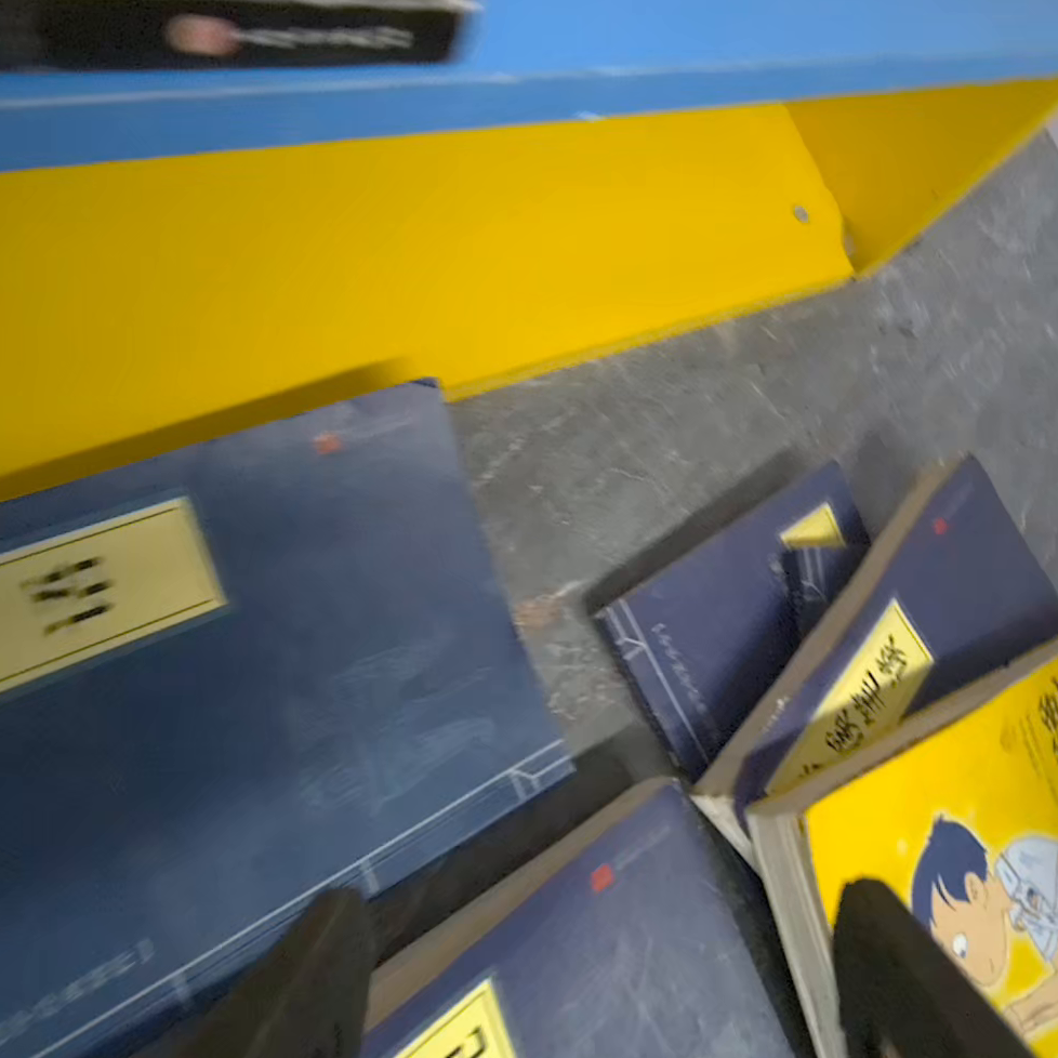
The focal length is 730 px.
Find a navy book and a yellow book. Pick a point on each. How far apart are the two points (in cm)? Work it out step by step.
Navy book: pixel (31, 739), depth ≈ 18.0 cm
Yellow book: pixel (1020, 803), depth ≈ 25.4 cm
Difference in the image plane ≈ 29.1 cm
Depth difference = 25.4 - 18.0 = 7.4 cm
Straight-line distance = √(difference in the image plane² + depth difference²) = √(29.1² + 7.4²) = 30.0 cm
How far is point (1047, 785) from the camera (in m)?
0.26
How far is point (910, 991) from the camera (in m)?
0.07
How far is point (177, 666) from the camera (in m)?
0.20
